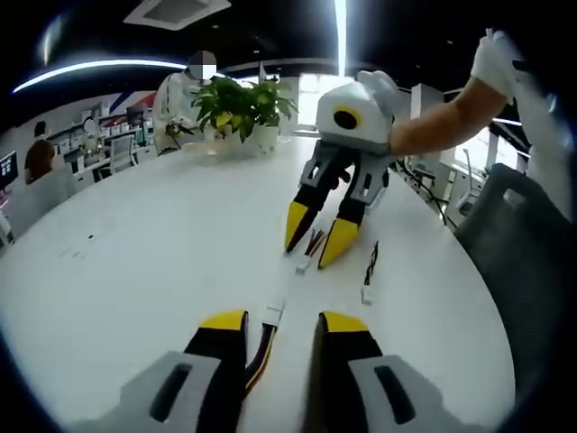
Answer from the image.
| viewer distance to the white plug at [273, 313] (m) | 0.13 |
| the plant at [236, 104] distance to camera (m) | 0.51 |
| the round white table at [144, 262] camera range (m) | 0.17 |
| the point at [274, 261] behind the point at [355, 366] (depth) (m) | 0.13 |
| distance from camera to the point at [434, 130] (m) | 0.19 |
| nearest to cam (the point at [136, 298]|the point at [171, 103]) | point at [136, 298] |
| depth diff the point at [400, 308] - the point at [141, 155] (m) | -2.09 |
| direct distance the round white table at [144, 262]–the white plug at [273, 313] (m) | 0.16 |
